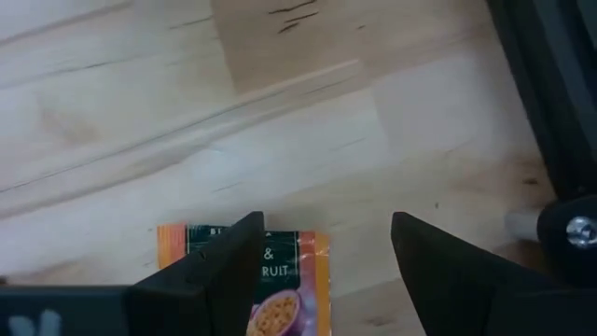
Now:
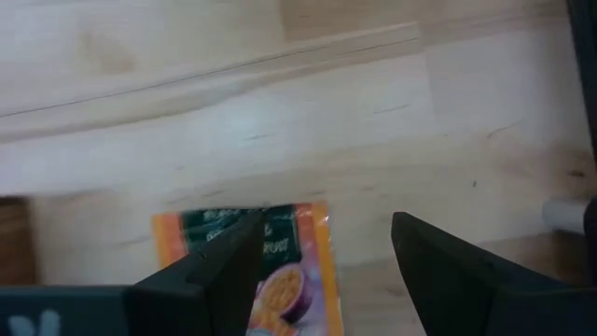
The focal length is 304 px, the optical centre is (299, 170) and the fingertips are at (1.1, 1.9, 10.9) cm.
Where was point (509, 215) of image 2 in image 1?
[474, 230]
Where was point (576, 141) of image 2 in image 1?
[525, 151]
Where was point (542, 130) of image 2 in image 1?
[492, 144]
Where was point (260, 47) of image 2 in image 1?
[215, 102]
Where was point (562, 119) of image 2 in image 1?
[509, 132]
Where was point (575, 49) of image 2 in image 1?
[509, 66]
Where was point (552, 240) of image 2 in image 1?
[517, 249]
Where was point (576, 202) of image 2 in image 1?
[531, 210]
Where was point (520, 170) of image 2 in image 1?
[478, 185]
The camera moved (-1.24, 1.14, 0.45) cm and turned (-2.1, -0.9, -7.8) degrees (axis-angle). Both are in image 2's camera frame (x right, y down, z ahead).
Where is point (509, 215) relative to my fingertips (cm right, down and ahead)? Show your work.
Same point in image 1: (474, 230)
Lens distortion: small
With the camera's turn undone = (474, 230) rotated by (2.1, 0.9, 7.8) degrees = (470, 242)
Parallax in x = 470 - 509 = -39 px
Pixels from centre = 470 - 299 = 171 px
Depth = (focal length * move right - pixels from centre * move ahead) / parallax = (304 * (-1.24) - 171 * 0.45) / (-39) = (-376.96 - 76.95) / (-39) = -453.91 / (-39) = 11.6 cm
Right of the camera = (x - centre x) * depth / focal length = (509 - 299) * 11.6 / 304 = 8.0 cm
Down from the camera = (y - centre y) * depth / focal length = (215 - 170) * 11.6 / 304 = 1.7 cm
From the fingertips = (right, down, depth) - fingertips = (8.0, 1.7, 11.6) - (1.1, 1.9, 10.9) = (6.9, -0.2, 0.7) cm
Between the fingers? no
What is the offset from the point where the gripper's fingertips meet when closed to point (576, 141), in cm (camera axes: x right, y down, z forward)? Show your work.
Same point in image 1: (525, 151)
Lens distortion: small
With the camera's turn undone = (525, 151) rotated by (2.1, 0.9, 7.8) degrees = (534, 171)
Parallax in x = 534 - 576 = -42 px
Pixels from centre = 534 - 299 = 235 px
Depth = (focal length * move right - pixels from centre * move ahead) / parallax = (304 * (-1.24) - 235 * 0.45) / (-42) = (-376.96 - 105.75) / (-42) = -482.71 / (-42) = 11.5 cm
Right of the camera = (x - centre x) * depth / focal length = (576 - 299) * 11.5 / 304 = 10.5 cm
Down from the camera = (y - centre y) * depth / focal length = (141 - 170) * 11.5 / 304 = -1.1 cm
From the fingertips = (right, down, depth) - fingertips = (10.5, -1.1, 11.5) - (1.1, 1.9, 10.9) = (9.4, -3.0, 0.6) cm
Between the fingers? no
